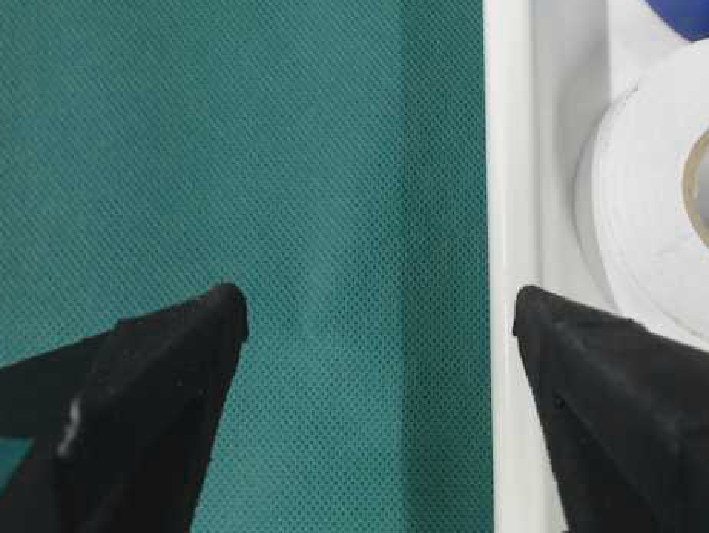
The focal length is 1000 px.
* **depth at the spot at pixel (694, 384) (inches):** 4
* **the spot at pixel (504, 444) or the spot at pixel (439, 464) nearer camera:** spot at pixel (504, 444)
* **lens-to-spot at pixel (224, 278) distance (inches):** 9
